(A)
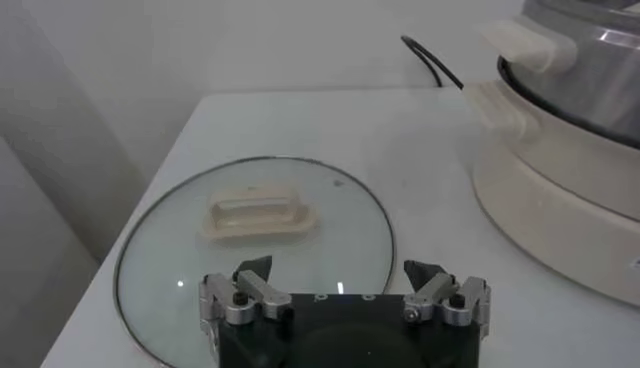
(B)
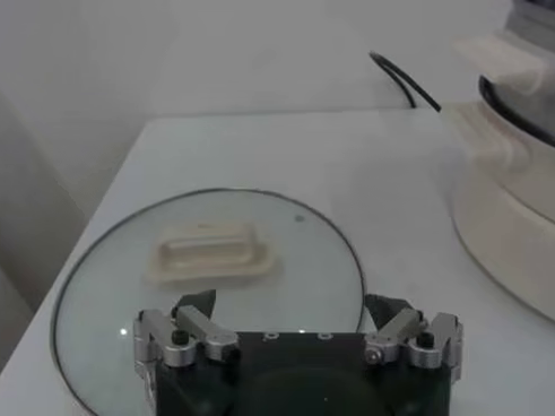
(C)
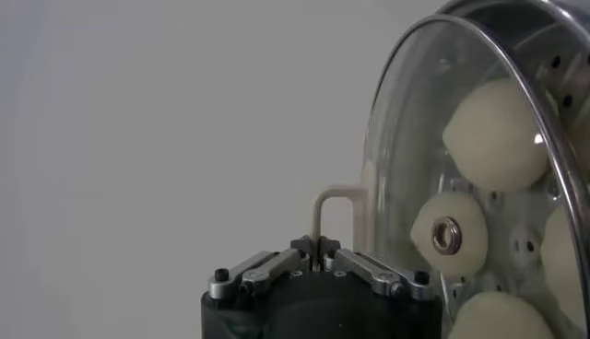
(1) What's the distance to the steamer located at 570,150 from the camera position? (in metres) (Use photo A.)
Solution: About 0.25 m.
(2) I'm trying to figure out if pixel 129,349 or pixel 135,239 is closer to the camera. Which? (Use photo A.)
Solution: Pixel 129,349.
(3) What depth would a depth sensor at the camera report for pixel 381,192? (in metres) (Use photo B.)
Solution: About 0.45 m.
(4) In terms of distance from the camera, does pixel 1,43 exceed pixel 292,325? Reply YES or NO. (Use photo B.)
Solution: YES.
